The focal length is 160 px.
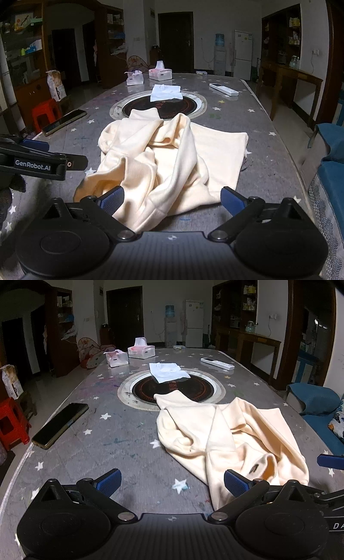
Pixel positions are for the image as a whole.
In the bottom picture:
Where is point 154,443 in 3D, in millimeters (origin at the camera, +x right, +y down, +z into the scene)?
(-31, 20, 269)

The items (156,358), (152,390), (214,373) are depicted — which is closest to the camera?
(152,390)

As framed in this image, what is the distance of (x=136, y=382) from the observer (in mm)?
484

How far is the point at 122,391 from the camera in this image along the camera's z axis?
434 millimetres

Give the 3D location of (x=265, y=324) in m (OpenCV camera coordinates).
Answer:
(1.542, -1.789, 1.879)

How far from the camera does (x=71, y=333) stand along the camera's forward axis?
2695mm

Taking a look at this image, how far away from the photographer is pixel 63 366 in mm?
2698

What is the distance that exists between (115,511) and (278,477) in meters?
0.187

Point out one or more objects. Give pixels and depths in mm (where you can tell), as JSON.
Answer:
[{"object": "round black hotplate", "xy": [172, 386]}, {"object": "grey star-patterned table", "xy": [120, 444], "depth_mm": 268}]

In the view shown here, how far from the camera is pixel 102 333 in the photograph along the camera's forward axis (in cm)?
331.5

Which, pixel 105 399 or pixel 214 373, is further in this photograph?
pixel 214 373

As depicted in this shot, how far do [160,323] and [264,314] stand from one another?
118.45 inches

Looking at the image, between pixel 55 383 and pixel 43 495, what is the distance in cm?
356.4

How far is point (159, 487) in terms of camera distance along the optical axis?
204 mm

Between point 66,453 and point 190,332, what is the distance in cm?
450.2

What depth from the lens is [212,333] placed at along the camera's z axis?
3816 millimetres

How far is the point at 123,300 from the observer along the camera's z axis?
10.503ft

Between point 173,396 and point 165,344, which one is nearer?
point 173,396
